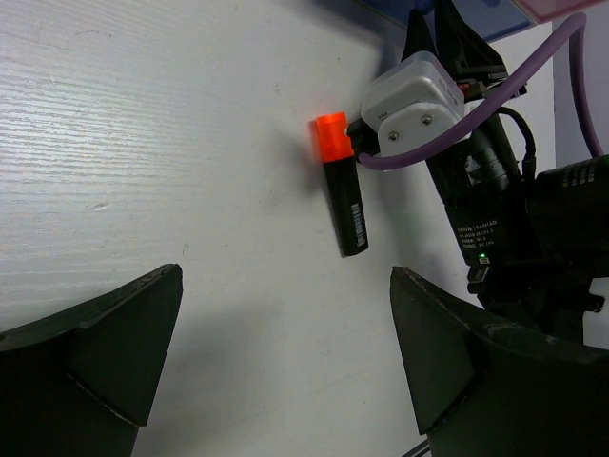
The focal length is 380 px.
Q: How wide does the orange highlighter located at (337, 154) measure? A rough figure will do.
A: 1 in
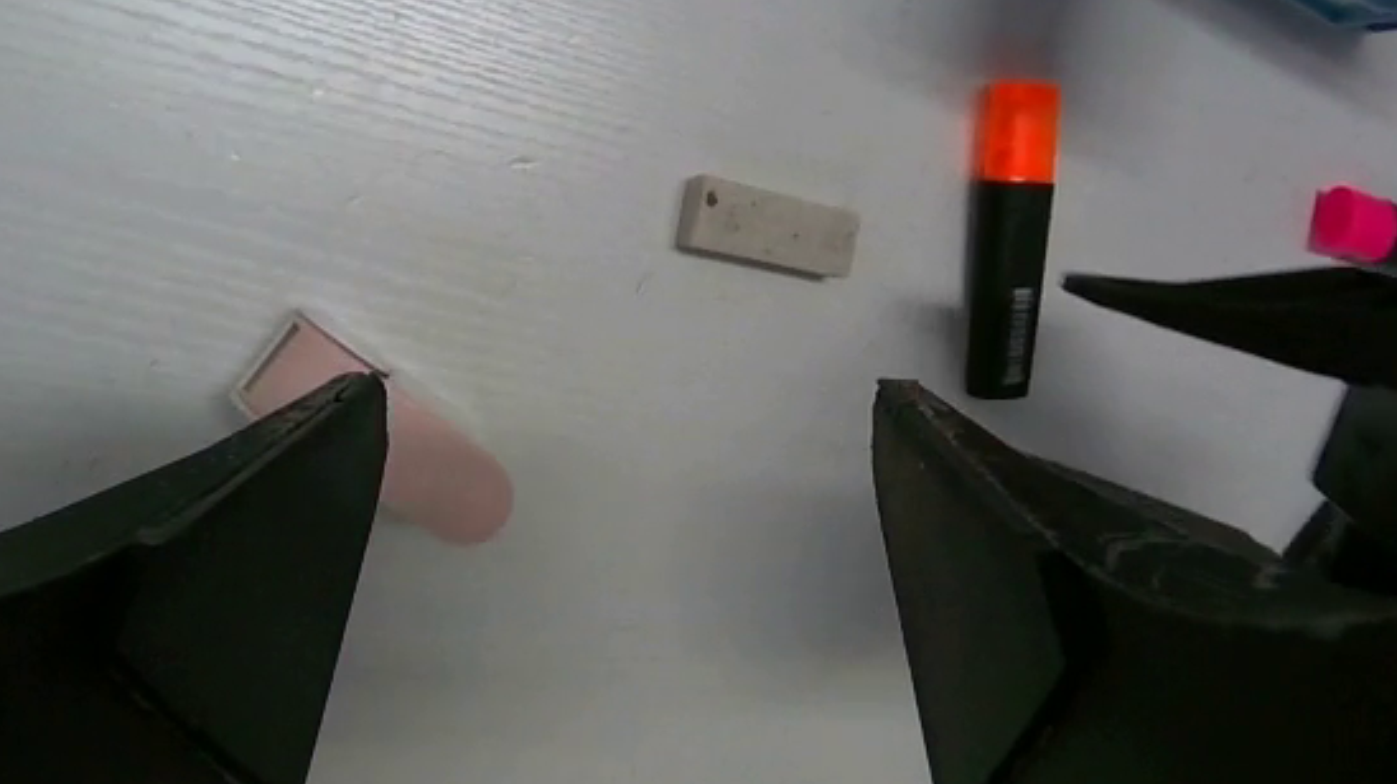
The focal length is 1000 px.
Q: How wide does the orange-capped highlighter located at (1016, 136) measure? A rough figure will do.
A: 1 in
